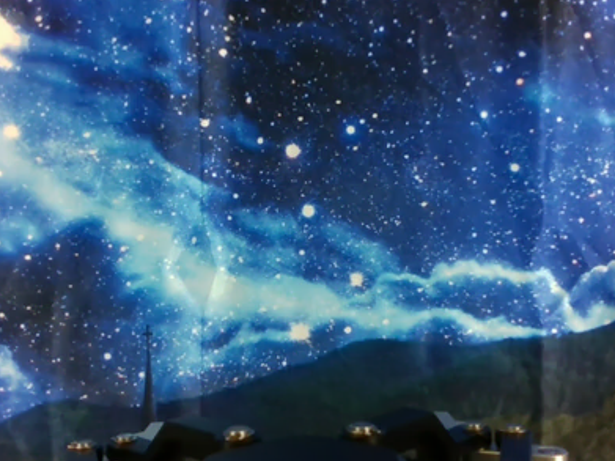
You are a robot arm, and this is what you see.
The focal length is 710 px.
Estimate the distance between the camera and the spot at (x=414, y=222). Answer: 45 centimeters.
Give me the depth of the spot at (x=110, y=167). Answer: 44 centimeters.
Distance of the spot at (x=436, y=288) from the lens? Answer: 45 centimeters.
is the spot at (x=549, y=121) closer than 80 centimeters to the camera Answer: Yes.
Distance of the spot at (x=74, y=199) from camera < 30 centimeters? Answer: No.
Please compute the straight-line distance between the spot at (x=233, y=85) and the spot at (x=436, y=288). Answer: 18 centimeters.
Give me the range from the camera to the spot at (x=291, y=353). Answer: 45 centimeters.
